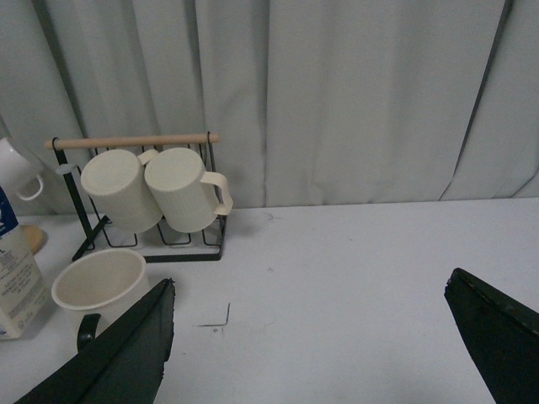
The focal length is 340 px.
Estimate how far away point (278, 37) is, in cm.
44.5
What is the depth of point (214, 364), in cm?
36.2
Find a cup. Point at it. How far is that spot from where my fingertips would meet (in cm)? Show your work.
Where the fingertips would meet: at (296, 281), depth ≈ 10.0 cm
Cup: at (178, 180), depth ≈ 41.1 cm
Ahead = object depth − fingertip depth = 41.1 − 10.0 = 31.1 cm
Right of the fingertips ≈ -11.9 cm
Down from the fingertips ≈ -5.4 cm
Distance = √(ahead² + right² + down²) = √(31.1² + (-11.9)² + (-5.4)²) = 33.7 cm
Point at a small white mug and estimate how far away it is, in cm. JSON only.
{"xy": [19, 168], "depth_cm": 46.0}
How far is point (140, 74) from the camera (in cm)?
48.2
